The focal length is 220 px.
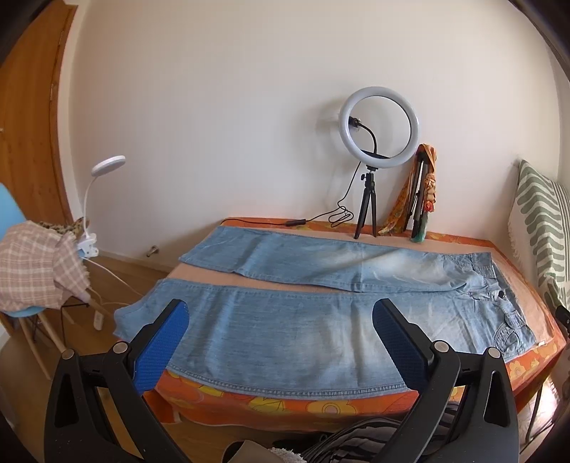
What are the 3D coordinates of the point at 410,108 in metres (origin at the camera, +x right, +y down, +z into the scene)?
(0.376, -0.368, 0.477)

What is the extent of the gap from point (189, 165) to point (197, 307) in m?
0.618

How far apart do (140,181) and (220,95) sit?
0.556 metres

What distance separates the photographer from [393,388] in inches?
9.03

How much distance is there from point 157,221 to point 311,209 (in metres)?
0.732

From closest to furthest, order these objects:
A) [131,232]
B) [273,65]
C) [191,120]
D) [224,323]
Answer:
[224,323] → [273,65] → [191,120] → [131,232]

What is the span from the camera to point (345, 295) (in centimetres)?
42.6

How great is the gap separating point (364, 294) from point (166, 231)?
920mm

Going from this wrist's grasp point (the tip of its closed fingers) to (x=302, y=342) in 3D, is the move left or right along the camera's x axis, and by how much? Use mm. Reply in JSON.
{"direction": "right", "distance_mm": 34}

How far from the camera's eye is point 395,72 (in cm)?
50.8

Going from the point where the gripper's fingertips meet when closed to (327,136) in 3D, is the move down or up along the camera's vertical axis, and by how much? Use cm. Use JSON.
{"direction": "up", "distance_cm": 36.0}

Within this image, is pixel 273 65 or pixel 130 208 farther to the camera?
pixel 130 208

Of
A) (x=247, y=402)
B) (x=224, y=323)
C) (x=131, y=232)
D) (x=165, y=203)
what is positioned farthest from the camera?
(x=131, y=232)

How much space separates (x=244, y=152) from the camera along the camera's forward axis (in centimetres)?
73.8

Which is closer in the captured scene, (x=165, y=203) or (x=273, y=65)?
(x=273, y=65)

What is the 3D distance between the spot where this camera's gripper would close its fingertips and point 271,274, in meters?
0.371

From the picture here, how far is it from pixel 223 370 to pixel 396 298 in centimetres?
36.2

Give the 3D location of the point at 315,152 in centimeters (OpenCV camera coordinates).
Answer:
(11.3, -27.6, 69.5)

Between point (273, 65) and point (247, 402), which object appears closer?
point (247, 402)

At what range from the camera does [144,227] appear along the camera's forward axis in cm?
98.2

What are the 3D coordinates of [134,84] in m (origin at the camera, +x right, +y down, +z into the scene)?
(-0.681, -0.691, 0.655)

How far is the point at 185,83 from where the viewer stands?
0.643m

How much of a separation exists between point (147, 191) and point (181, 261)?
56.1 cm

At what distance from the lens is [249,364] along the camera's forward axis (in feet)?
0.950

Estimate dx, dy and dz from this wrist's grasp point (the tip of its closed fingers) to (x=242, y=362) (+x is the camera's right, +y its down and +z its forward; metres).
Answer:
(-0.061, 0.161, 0.163)

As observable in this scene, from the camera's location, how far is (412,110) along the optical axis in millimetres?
480

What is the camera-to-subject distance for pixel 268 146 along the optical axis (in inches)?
28.13
